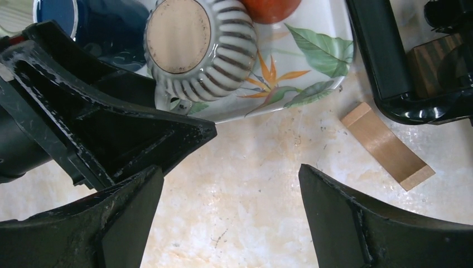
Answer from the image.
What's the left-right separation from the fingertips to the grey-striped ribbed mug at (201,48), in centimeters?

left by 2.3cm

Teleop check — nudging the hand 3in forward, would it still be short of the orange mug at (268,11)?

yes

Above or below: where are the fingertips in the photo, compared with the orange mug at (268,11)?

below

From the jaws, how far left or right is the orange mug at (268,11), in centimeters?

right by 3.4cm

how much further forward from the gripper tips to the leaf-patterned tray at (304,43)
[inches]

5.2in

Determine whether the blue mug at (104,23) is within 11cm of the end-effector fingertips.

no

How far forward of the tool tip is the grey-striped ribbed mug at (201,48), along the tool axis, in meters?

0.087m

